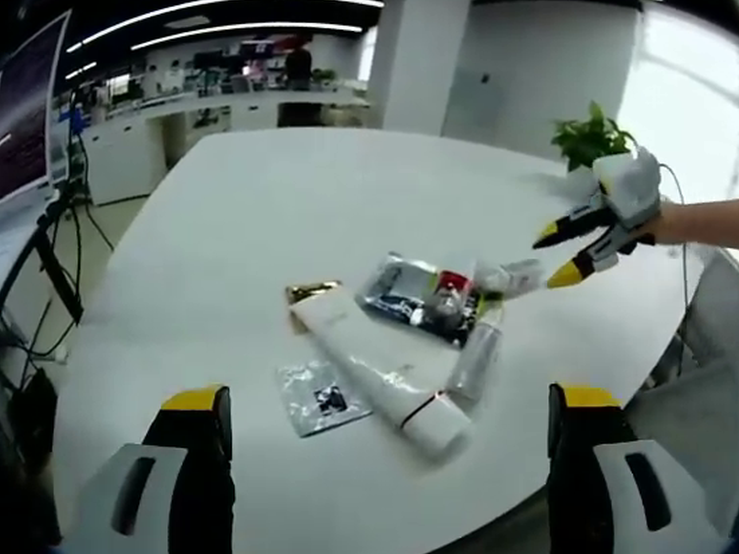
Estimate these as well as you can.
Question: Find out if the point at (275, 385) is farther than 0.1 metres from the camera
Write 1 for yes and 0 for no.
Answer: 1

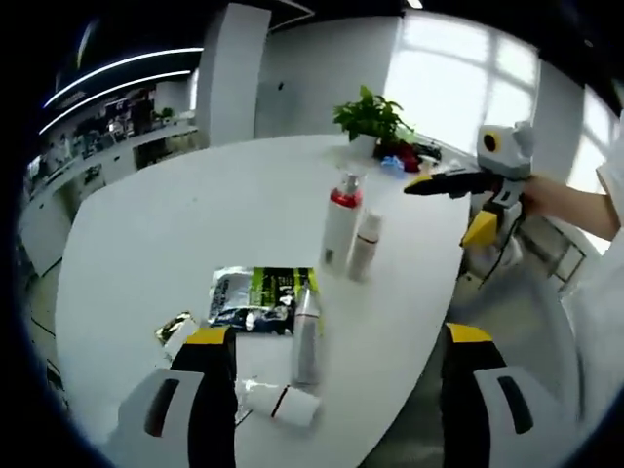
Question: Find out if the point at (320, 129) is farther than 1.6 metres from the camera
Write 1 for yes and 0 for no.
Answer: 1

